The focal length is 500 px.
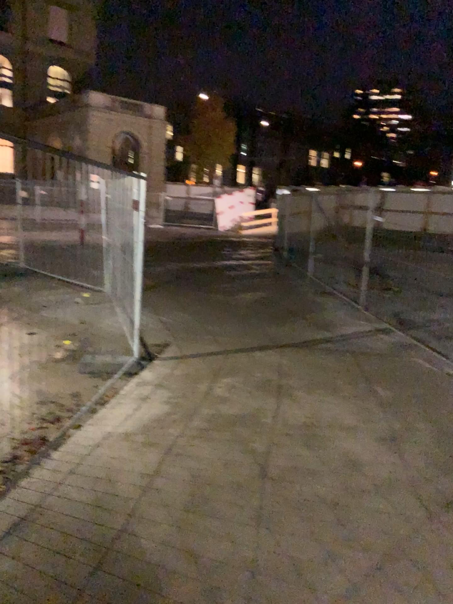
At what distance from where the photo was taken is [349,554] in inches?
85.7

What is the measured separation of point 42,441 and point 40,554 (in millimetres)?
1166

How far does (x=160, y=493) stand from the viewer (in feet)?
8.27

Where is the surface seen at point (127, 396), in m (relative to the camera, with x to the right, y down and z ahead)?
(-0.76, 0.78, 3.90)

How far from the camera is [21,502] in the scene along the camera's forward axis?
2344 millimetres

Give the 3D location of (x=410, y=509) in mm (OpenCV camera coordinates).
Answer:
(943, 1092, 2564)

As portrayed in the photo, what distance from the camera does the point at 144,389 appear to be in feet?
13.4

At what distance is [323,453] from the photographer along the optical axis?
123 inches

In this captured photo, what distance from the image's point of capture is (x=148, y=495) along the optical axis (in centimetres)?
249

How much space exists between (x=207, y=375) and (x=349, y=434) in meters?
1.55

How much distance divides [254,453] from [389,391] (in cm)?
190

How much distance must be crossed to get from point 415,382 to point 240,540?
10.3ft

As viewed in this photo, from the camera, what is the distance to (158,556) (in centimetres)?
205

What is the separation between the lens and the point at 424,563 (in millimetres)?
2148

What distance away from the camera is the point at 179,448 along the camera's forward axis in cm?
305

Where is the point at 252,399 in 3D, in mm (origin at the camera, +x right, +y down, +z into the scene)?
(216, 832, 4051)
